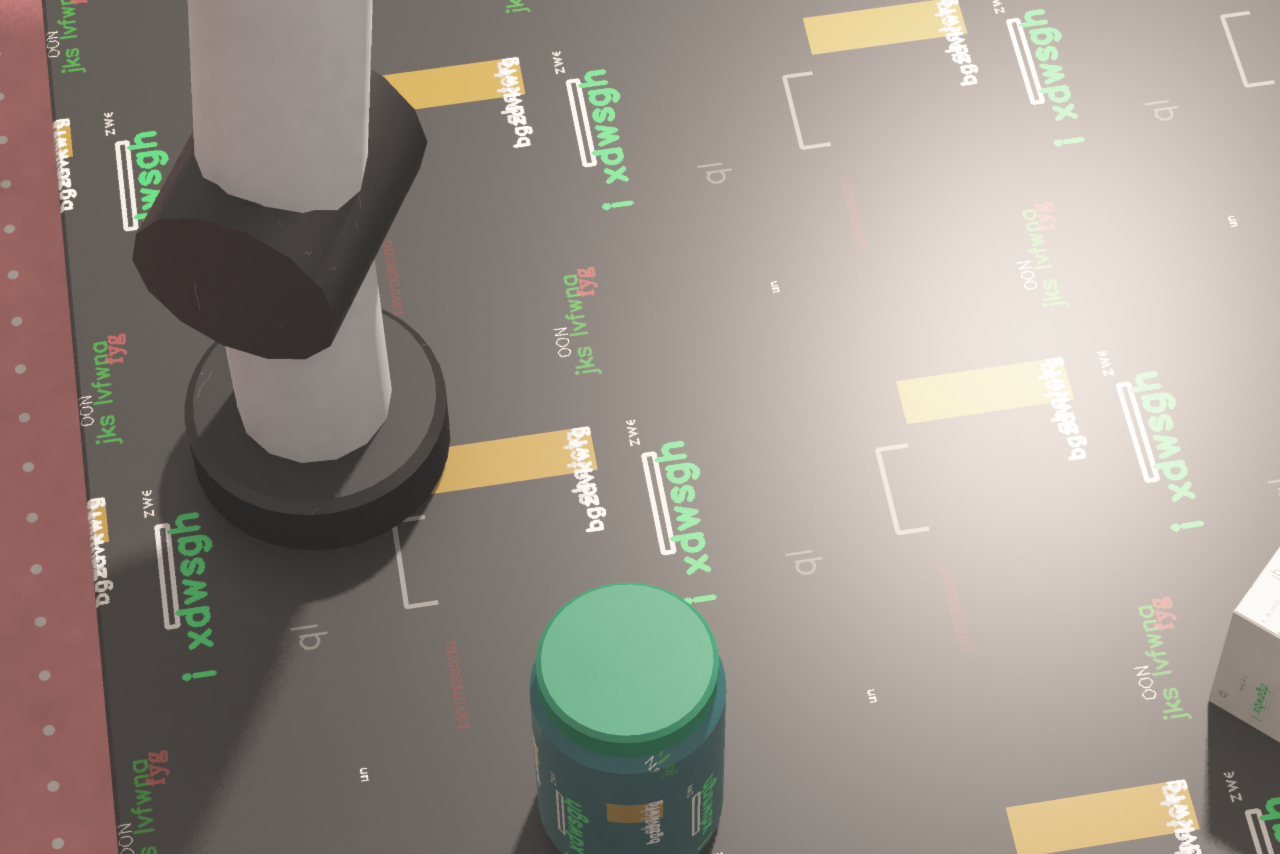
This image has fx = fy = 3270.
Straight-line distance, the spot at column 421, row 464 to the jar at pixel column 628, row 724: 0.7 ft.
Seen from the camera, of the spot at column 285, row 61 and the spot at column 421, row 464 the further one is the spot at column 421, row 464.
The estimated depth of the jar at pixel column 628, row 724 from the camera is 3.8 ft.
As the crow flies, the spot at column 334, row 539 to the spot at column 669, row 763 is 0.7 ft.
